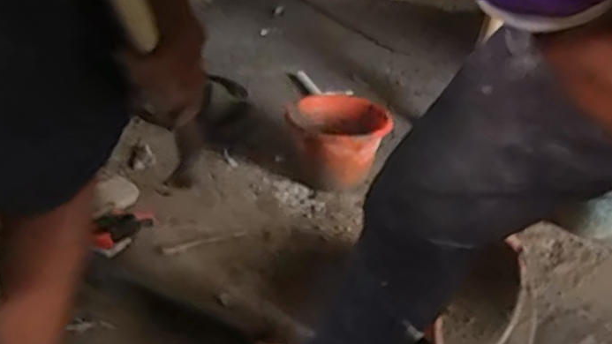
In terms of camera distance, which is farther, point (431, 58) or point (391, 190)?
point (431, 58)

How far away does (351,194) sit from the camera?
1430 millimetres

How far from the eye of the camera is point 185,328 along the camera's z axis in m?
1.069

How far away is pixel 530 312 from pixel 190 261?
25.53 inches

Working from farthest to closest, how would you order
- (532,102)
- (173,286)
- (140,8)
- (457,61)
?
(457,61) > (173,286) > (532,102) > (140,8)

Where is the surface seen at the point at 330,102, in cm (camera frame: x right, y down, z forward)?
(5.9, -16.4, 146.5)

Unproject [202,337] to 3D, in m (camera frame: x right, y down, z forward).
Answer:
(-0.168, 0.270, 1.060)

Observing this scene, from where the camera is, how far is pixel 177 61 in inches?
20.98

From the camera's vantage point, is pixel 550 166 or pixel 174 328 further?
pixel 174 328

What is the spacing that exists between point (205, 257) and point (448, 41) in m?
1.209

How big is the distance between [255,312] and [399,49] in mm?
1176

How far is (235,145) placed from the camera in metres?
1.524

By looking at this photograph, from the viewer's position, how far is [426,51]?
2.022 m

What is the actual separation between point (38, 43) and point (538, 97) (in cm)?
43.0

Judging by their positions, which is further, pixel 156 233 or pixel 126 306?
pixel 156 233

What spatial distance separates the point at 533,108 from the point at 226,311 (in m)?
0.724

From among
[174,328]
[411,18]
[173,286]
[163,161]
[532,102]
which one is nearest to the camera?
[532,102]

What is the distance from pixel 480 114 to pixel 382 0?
184.0cm

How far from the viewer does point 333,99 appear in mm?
1468

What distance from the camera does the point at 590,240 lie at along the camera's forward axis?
1.295 m

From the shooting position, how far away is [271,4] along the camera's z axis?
2.559 meters

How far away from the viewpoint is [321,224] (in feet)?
4.469

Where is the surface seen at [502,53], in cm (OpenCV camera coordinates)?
(19.3, -11.7, 60.3)
